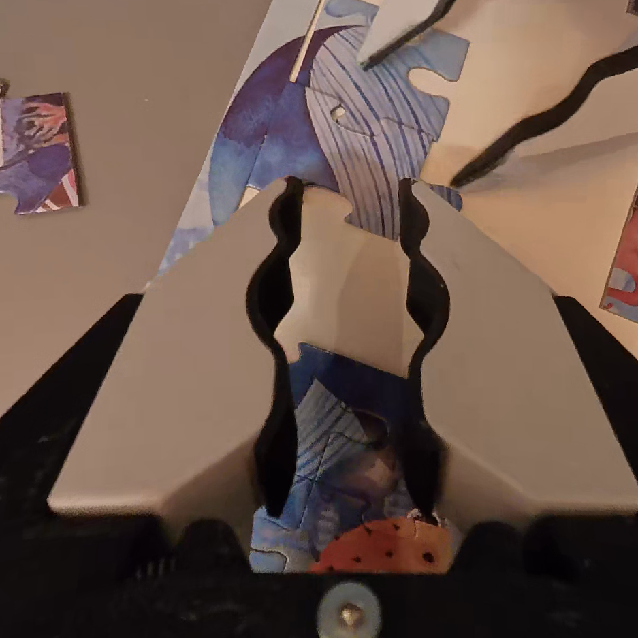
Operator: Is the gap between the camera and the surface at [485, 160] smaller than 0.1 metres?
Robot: No
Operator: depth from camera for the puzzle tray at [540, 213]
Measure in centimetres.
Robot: The depth is 16.3 centimetres.
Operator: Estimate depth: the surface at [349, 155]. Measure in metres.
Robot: About 0.160 metres from the camera.
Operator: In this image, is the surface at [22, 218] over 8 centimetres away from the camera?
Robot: Yes
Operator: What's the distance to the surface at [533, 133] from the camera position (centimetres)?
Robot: About 13.2 centimetres from the camera.
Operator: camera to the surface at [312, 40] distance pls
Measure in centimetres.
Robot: That's 15.9 centimetres.
